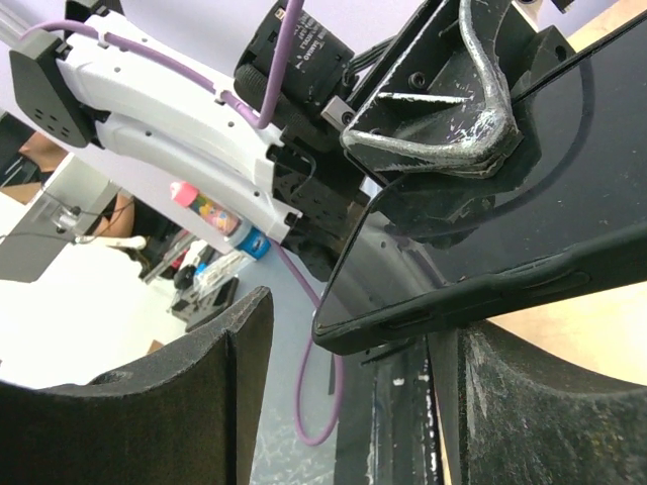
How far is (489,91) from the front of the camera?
0.407 feet

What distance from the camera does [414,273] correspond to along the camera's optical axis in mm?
117

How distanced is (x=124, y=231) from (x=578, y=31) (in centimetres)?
161.7

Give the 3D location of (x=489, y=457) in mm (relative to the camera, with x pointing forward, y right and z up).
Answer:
(79, 31, -40)

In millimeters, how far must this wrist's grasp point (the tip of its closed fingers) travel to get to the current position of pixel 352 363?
344

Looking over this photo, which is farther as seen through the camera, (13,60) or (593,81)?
(13,60)

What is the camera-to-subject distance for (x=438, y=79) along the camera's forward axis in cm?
17.8

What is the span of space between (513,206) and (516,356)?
3.5 centimetres

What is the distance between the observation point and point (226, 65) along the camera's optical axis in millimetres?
654

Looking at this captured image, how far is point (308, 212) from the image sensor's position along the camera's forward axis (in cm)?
34.7

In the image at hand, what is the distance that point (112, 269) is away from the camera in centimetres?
301.4

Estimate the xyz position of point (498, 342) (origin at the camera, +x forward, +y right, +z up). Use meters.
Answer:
(0.092, 0.038, -0.022)

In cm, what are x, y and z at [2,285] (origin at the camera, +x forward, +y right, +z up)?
(257.5, -180.1, -24.4)

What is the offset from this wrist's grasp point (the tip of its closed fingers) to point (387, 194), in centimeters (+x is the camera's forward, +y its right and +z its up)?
(2.1, 1.6, 3.6)

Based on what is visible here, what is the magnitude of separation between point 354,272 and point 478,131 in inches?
2.38

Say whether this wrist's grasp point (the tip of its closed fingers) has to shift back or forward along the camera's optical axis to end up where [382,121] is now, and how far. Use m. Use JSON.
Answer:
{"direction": "forward", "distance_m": 0.027}

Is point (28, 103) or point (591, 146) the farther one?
point (28, 103)

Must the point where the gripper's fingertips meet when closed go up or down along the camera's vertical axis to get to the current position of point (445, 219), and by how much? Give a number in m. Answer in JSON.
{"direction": "up", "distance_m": 0.024}

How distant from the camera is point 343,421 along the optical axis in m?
0.430

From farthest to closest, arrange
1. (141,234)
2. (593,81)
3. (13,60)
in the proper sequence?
(141,234) > (13,60) > (593,81)

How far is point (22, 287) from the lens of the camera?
263.1 centimetres

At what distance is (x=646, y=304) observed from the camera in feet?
0.924

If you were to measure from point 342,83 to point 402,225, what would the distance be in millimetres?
144

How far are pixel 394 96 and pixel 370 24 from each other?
19.09 inches

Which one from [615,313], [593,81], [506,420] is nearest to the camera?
[506,420]

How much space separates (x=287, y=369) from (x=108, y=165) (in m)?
0.633

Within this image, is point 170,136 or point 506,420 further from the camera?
point 170,136
